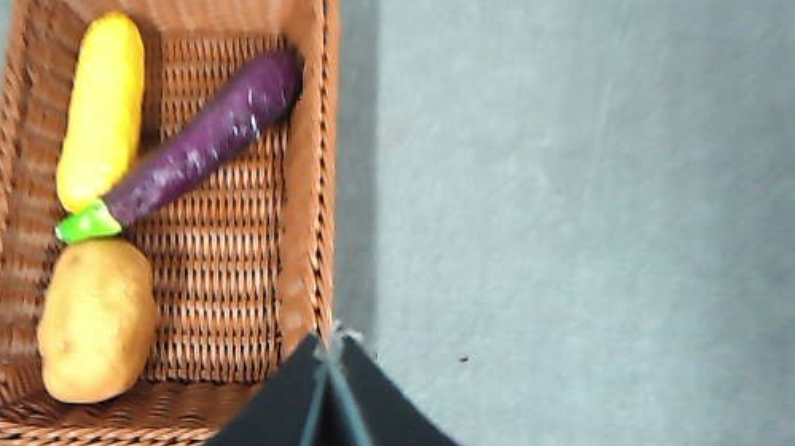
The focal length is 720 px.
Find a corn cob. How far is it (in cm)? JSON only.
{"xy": [102, 133], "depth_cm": 41.8}
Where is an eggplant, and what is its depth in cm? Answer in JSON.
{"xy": [198, 147], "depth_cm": 40.6}
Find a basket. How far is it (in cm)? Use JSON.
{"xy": [321, 118], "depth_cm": 40.0}
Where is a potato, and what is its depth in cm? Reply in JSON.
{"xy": [97, 320], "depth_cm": 37.6}
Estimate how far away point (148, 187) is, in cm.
40.1
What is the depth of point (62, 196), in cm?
41.2
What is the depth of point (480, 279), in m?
0.437
